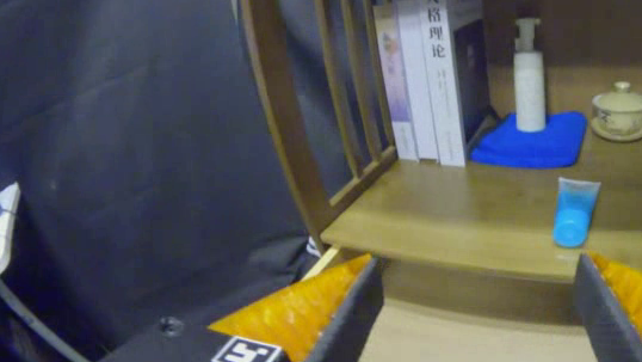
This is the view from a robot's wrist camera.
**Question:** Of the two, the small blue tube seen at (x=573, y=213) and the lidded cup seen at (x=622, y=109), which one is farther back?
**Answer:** The lidded cup

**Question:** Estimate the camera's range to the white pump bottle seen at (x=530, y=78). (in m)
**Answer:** 0.448 m

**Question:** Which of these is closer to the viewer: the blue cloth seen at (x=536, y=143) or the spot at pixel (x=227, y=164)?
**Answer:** The blue cloth seen at (x=536, y=143)

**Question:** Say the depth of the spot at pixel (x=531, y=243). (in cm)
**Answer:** 30.8 cm

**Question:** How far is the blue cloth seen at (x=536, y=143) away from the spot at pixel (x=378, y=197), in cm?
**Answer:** 21.8 cm

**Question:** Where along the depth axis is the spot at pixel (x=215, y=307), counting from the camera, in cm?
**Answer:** 124.2 cm

